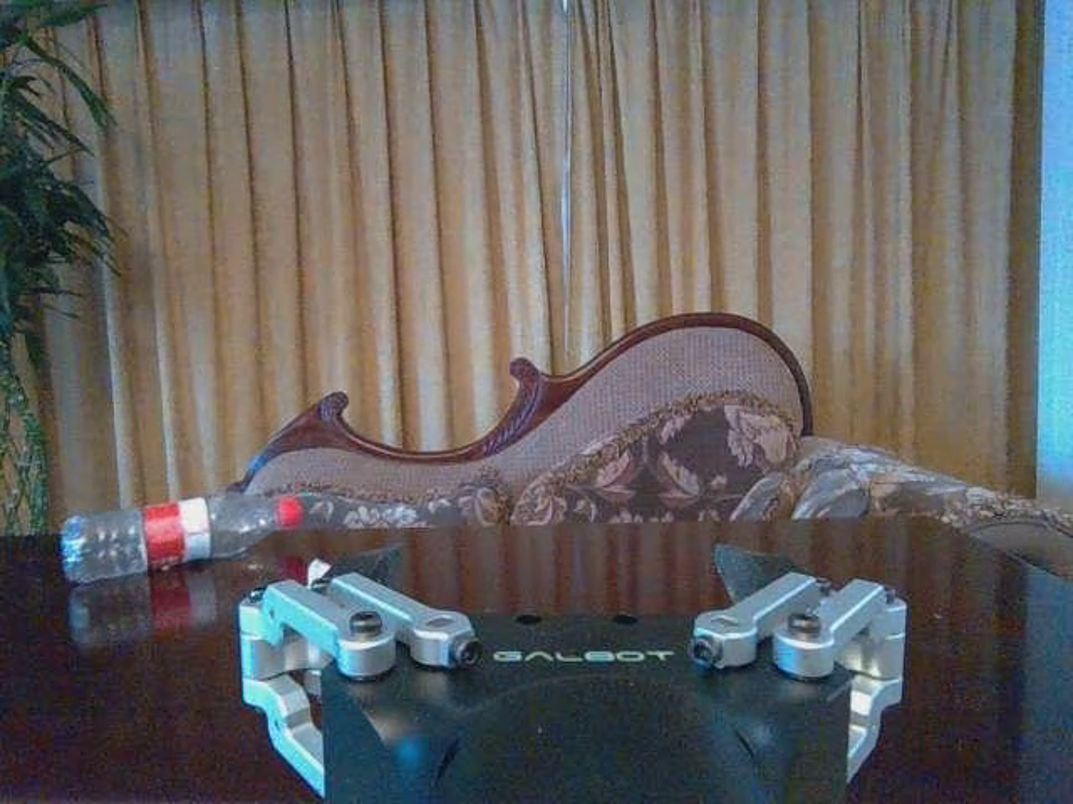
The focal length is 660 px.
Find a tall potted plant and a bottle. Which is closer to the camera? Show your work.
Tall potted plant: at (54, 230), depth ≈ 199.2 cm
Bottle: at (136, 540), depth ≈ 59.6 cm
Compare the depths: 59.6 < 199.2
Closer: bottle
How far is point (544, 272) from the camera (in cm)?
236.6
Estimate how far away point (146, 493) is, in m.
2.528
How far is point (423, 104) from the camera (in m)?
2.360
